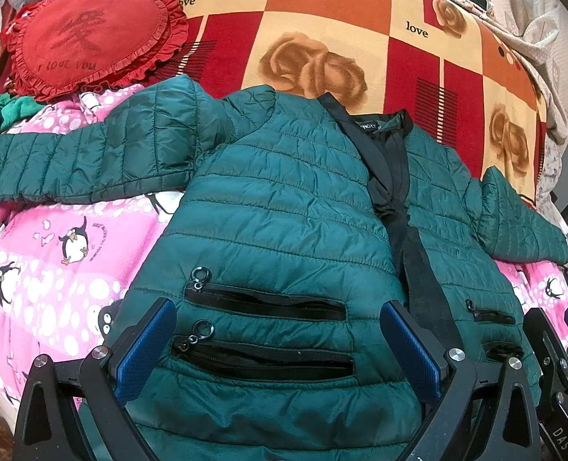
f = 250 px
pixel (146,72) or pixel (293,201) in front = pixel (293,201)
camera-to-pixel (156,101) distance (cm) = 24
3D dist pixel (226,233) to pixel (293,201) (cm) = 8
